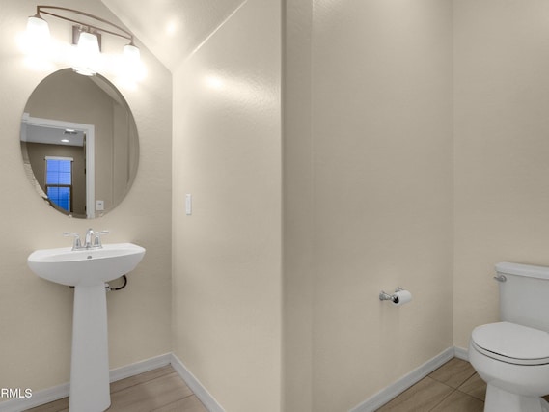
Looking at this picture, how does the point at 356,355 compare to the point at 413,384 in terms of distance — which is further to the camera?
the point at 413,384

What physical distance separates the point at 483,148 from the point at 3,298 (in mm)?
3098

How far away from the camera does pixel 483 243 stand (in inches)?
83.1

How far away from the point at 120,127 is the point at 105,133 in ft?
0.32

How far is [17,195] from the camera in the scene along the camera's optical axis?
1.73 meters

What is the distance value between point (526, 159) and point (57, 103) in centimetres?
291

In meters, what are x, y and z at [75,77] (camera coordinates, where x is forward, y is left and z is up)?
(1.90, 1.24, 0.80)

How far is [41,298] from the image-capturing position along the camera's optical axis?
1.81 meters

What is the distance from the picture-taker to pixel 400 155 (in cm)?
183

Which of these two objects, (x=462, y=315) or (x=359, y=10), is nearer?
(x=359, y=10)

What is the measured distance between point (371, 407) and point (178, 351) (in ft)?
4.29

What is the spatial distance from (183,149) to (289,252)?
1.22m

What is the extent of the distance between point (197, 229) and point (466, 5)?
2416mm

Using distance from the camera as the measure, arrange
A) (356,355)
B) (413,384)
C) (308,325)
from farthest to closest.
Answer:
1. (413,384)
2. (356,355)
3. (308,325)

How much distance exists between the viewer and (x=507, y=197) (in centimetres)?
200

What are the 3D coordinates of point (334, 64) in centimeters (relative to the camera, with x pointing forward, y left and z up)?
(149, -29, 69)

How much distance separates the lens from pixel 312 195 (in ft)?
4.50

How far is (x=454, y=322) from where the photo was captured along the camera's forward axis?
7.37ft

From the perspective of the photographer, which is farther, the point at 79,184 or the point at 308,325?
the point at 79,184

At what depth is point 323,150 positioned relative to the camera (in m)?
1.45

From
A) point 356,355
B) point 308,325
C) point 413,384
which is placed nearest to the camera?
point 308,325

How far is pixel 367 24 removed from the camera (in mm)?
1639

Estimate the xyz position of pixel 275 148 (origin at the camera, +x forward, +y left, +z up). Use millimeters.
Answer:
(1286, -3, 243)
